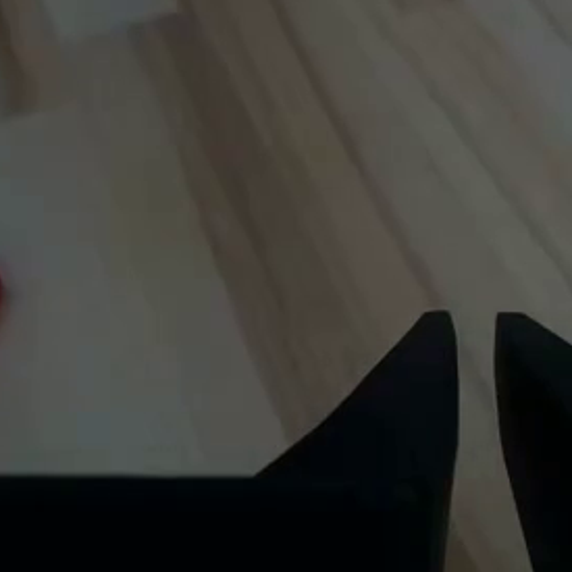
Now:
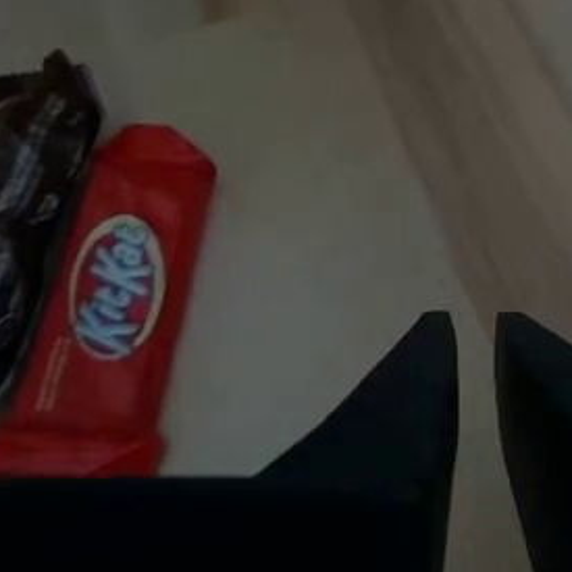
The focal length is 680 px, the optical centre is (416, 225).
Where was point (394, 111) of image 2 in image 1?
[196, 204]
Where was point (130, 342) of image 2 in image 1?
out of view
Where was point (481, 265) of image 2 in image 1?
[279, 361]
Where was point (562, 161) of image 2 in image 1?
[365, 247]
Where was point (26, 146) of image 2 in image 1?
out of view
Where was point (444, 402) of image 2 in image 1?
on the gripper
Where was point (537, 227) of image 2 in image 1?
[338, 317]
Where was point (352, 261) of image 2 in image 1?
[145, 366]
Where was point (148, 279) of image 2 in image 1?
out of view
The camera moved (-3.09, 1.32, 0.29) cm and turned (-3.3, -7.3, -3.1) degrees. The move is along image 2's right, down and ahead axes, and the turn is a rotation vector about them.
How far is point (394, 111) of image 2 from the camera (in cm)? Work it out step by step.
Same point in image 1: (196, 204)
Lens distortion: small
With the camera's turn undone = (196, 204) rotated by (3.3, 7.3, 3.1) degrees = (290, 157)
Disparity in x = 290 - 394 = -104 px
Pixels from centre = 290 - 416 = -126 px
Depth = (focal length * move right - pixels from centre * move ahead) / disparity = (680 * (-3.09) - (-126) * 0.29) / (-104) = (-2101.2 - (-36.54)) / (-104) = -2064.66 / (-104) = 19.9 cm
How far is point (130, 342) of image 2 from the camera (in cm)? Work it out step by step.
Same point in image 1: out of view, so can't triangulate
Depth ≈ 15.6 cm
